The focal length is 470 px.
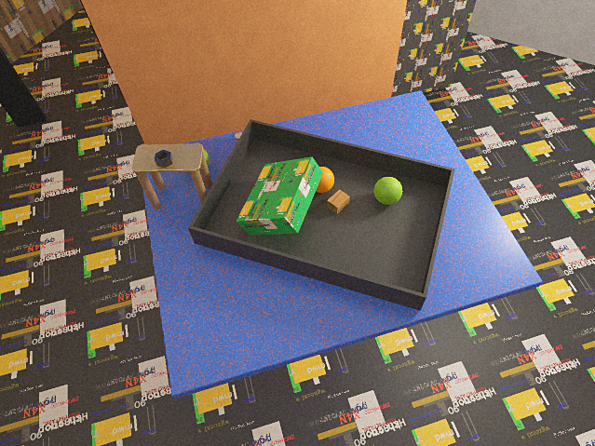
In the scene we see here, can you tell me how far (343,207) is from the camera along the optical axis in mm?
1286

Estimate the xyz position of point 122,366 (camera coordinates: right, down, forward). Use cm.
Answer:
(-71.4, 58.6, 196.1)

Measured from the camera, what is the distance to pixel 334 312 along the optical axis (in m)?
1.129

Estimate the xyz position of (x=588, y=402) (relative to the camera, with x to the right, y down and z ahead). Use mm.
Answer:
(1141, 704, 1801)

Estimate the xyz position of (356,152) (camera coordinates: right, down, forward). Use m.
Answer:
(0.167, -0.201, 1.336)

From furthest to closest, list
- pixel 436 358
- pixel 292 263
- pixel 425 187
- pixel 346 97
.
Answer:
pixel 436 358 > pixel 346 97 > pixel 425 187 > pixel 292 263

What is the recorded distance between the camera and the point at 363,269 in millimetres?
1186

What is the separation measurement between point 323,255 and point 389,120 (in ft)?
1.746

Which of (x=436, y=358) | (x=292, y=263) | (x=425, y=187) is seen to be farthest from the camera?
(x=436, y=358)

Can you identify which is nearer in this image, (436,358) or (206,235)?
(206,235)

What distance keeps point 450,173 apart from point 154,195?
31.45 inches

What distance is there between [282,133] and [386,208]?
37.5 cm

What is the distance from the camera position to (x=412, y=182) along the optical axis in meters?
1.333

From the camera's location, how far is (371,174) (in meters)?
1.355

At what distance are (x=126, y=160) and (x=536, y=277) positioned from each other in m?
2.132

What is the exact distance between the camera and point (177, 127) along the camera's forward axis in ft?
5.496

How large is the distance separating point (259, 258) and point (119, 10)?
77.1 centimetres

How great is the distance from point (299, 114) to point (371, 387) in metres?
1.108

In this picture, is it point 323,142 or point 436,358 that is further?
point 436,358

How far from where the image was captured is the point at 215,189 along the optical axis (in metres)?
1.267

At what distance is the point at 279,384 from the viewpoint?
1.894 meters

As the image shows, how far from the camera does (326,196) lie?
4.319 ft
